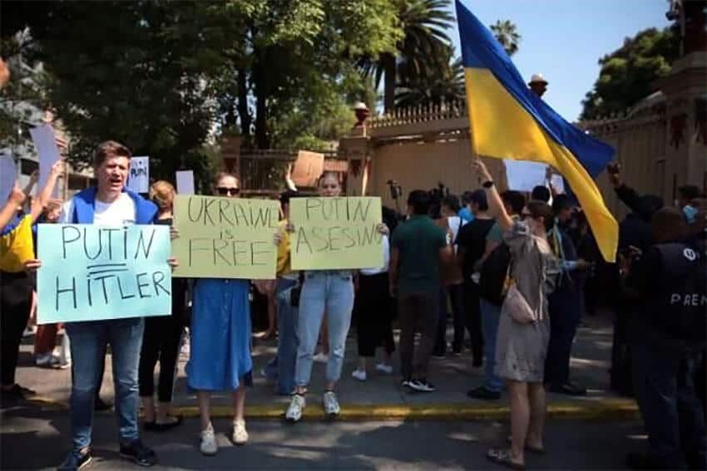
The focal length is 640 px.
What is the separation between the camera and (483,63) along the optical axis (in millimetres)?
4508

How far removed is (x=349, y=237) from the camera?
498 centimetres

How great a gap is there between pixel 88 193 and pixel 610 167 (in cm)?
406

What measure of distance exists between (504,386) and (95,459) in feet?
11.4

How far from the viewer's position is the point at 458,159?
496 inches

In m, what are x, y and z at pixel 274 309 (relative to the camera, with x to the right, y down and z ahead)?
(-0.97, 0.92, 7.87)

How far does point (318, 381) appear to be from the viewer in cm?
604

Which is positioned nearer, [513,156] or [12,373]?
[513,156]

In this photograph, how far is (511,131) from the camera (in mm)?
4445

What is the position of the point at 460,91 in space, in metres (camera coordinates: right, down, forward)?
(6.90, -9.28, 40.97)

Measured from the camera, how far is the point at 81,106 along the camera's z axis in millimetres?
13297

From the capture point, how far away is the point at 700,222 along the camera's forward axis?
4875 millimetres

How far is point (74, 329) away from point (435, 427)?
2811 mm

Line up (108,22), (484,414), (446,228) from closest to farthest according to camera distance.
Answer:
(484,414), (446,228), (108,22)

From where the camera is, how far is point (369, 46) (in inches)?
559

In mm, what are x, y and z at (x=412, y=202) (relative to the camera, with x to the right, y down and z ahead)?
(533, -303, 5777)

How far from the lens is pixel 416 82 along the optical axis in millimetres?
37094

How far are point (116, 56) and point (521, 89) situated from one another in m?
10.9

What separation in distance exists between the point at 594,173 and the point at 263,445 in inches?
122

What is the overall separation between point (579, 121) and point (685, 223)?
7554 millimetres

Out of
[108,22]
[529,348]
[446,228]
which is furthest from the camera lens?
[108,22]

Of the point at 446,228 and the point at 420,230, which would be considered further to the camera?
the point at 446,228

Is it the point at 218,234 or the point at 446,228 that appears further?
the point at 446,228
